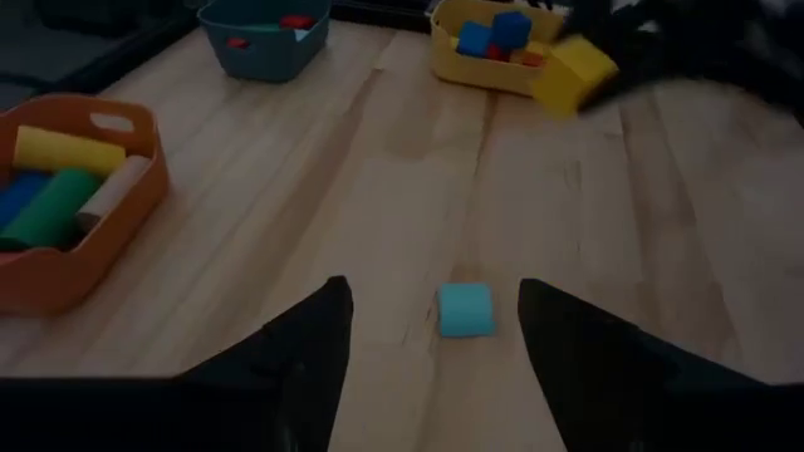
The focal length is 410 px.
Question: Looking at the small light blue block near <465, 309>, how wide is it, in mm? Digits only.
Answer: 33

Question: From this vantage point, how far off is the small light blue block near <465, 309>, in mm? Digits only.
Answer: 242

